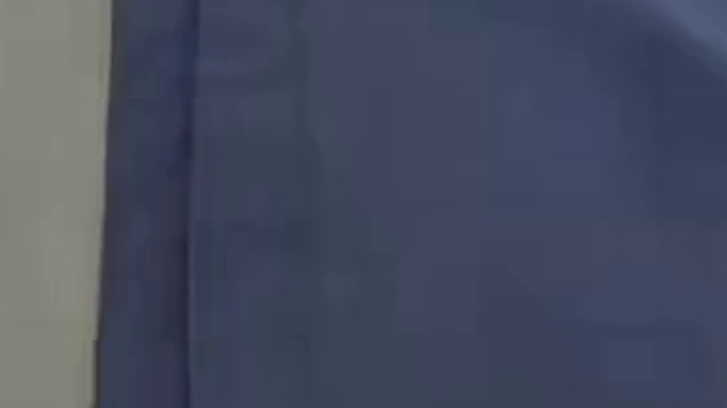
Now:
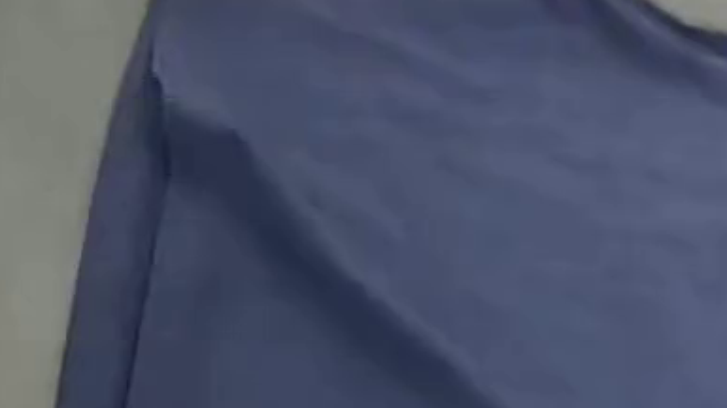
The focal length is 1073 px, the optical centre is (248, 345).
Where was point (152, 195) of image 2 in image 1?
out of view
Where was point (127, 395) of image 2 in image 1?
out of view
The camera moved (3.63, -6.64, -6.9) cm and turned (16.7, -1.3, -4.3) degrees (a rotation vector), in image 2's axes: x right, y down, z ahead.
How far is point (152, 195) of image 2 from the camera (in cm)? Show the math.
Same point in image 1: out of view, so can't triangulate
Estimated depth ≈ 35.1 cm
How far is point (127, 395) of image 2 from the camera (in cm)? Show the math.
Same point in image 1: out of view, so can't triangulate
Estimated depth ≈ 29.8 cm
